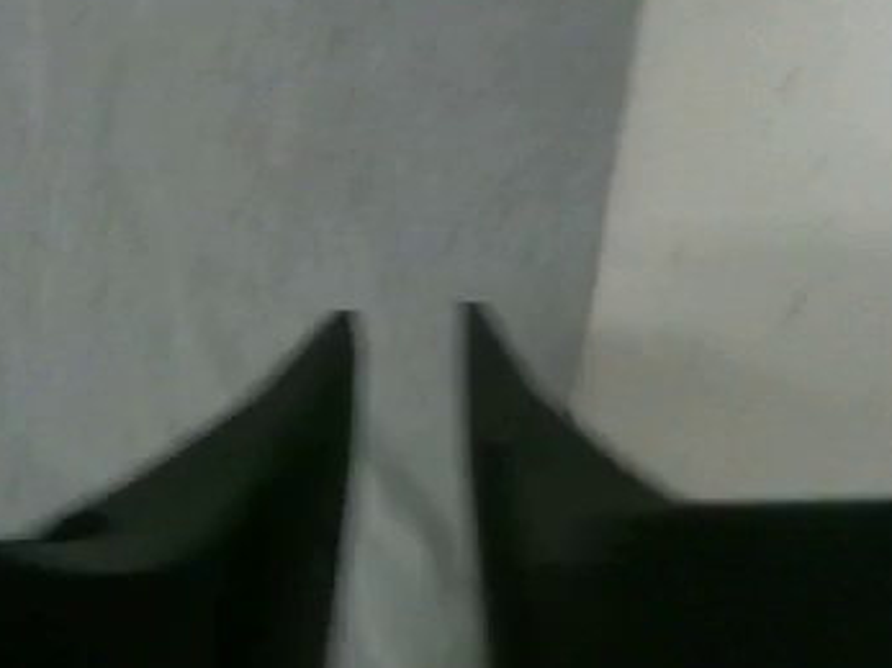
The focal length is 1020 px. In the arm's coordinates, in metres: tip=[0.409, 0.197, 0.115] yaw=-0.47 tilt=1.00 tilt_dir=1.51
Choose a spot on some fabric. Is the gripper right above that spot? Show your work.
Fabric: pixel (183, 60)
Going straight down, the gripper lands at: (638, 286)
Gap right in the image ≈ -0.136 m
Gap up in the image ≈ 0.062 m
Image right, in the arm's axes = (cos(yaw), sin(yaw)) = (cos(-0.47), sin(-0.47)) = (0.892, -0.453)
Image up, in the arm's axes = (-sin(yaw), cos(yaw)) = (0.453, 0.892)
Move = gap right × image right + gap up × image up = -0.136 × (0.892, -0.453) + 0.062 × (0.453, 0.892) = (-0.093, 0.117) m
New position = tip + move = (0.409, 0.197) + (-0.093, 0.117) = (0.316, 0.314) m
Length of the move = √((-0.093)² + 0.117²) = 0.149 m
Lined up (within 0.02 m)? 0.149 ≥ 0.02, so no
